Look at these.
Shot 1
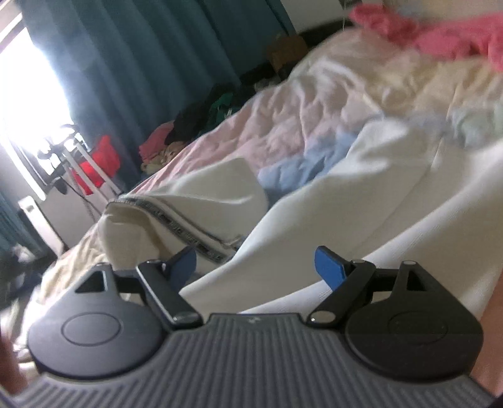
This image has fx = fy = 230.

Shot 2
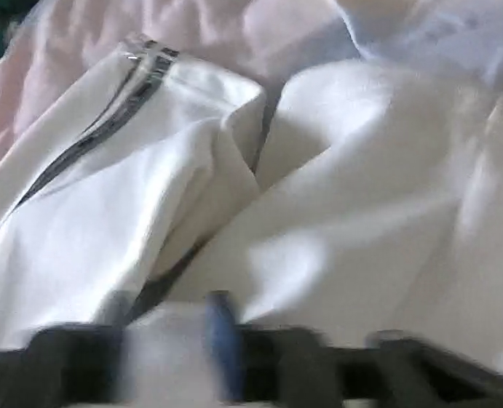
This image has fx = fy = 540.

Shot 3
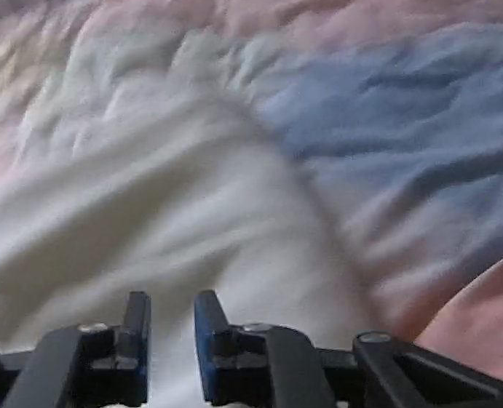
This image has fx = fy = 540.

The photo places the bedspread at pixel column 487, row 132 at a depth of 11.3 inches.
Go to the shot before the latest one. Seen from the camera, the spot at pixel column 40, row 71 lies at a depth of 17.5 inches.
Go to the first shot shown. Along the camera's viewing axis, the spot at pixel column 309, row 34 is 58.7 inches out.
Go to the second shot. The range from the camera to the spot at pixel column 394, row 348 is 3.5 inches.
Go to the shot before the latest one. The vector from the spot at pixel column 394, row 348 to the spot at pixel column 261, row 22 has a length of 12.4 inches.
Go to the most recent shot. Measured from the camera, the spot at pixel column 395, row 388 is 2.9 inches away.
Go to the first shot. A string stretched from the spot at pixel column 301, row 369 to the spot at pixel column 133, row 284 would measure 2.9 inches.
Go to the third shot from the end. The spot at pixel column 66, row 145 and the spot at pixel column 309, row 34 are 73.8 inches apart.
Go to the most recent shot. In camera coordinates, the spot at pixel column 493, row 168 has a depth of 10.6 inches.
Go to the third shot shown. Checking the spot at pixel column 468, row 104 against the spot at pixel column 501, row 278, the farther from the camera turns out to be the spot at pixel column 468, row 104.
